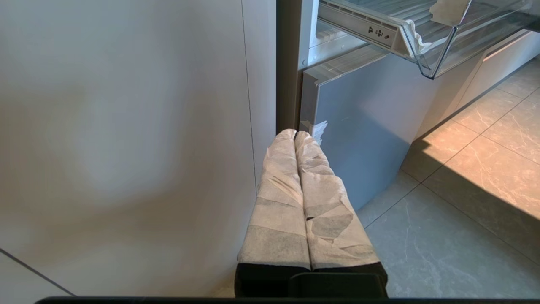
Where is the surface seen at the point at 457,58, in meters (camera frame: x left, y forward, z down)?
(-0.323, 0.467, -0.160)

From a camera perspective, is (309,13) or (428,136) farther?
(428,136)

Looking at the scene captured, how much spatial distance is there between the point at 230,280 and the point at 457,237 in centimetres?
93.4

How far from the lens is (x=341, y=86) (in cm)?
56.2

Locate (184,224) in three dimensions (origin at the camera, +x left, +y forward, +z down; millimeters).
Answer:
(195, 658, 168)

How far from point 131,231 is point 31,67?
0.360 meters

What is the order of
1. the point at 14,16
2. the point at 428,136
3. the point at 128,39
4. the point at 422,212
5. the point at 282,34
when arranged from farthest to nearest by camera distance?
1. the point at 428,136
2. the point at 422,212
3. the point at 282,34
4. the point at 128,39
5. the point at 14,16

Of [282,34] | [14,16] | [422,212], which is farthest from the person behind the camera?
[422,212]

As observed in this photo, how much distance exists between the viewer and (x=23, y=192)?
1.291ft

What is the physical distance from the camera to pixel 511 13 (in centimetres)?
60.7

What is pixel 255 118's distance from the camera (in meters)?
0.591

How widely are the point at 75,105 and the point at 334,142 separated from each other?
1.725 feet

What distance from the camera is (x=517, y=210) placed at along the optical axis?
4.003 feet

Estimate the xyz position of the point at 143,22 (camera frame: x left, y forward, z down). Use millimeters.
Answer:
(157, 356, -166)

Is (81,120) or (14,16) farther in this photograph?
(81,120)

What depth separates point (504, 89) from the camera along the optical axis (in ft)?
5.995

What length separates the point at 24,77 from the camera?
0.318m

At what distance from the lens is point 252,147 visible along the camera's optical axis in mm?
644

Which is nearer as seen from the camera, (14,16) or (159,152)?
(14,16)

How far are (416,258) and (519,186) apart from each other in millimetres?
704

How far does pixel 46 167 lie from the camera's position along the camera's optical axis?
1.289 ft

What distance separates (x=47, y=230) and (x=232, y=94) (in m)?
0.378

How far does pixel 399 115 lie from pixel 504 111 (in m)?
1.339
